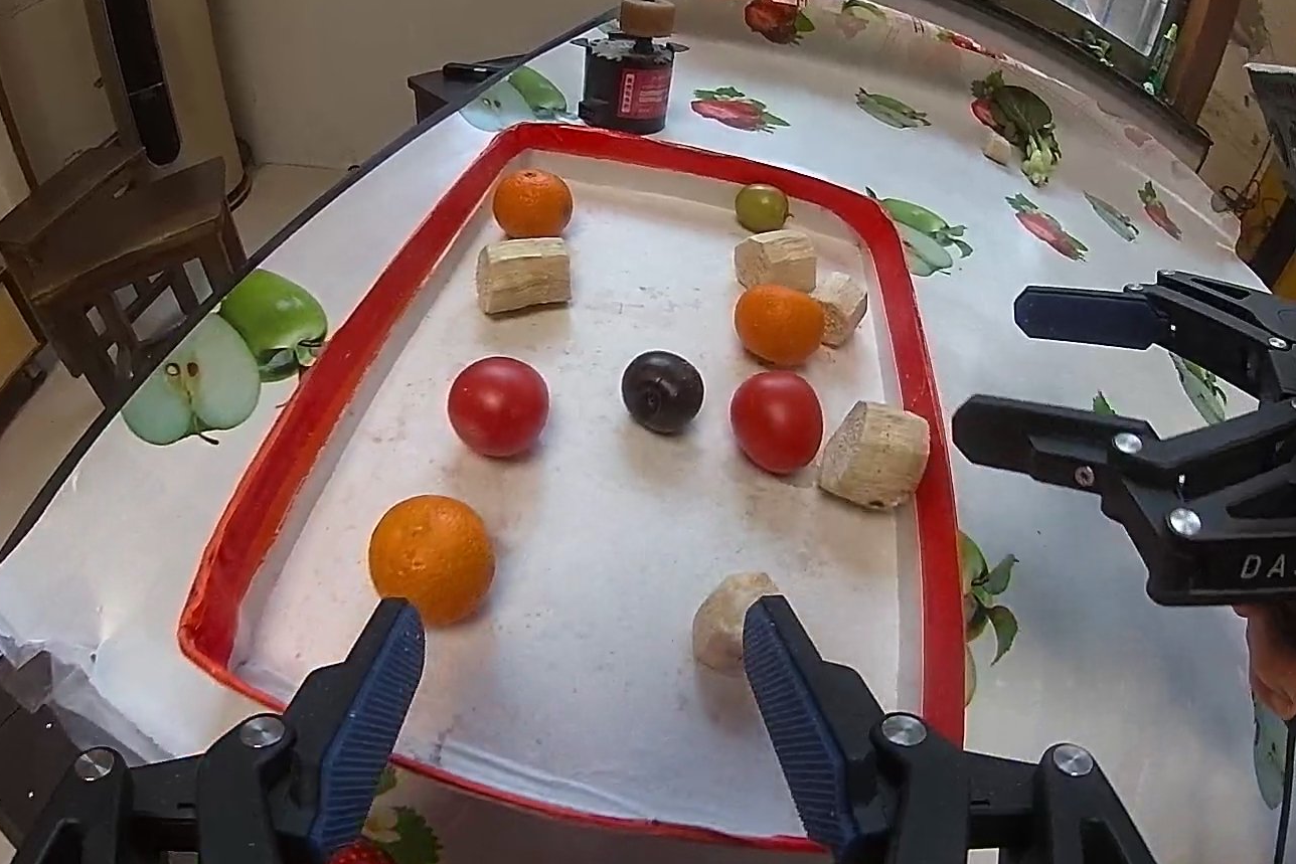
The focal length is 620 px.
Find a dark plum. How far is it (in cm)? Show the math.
Position in the image: (661, 388)
Edges: (626, 368), (696, 415)
Size in the image = √((696 - 626)² + (415 - 368)²) = 84 px
Actual size ≈ 2.8 cm
Distance = focal length × actual size / size in the image = 620 × 2.8 / 84 = 20.7 cm
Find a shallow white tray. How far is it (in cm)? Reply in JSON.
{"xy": [906, 351], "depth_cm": 22.7}
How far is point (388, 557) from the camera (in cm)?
14.9
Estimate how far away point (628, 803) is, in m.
0.140
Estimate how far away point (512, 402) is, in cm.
18.7
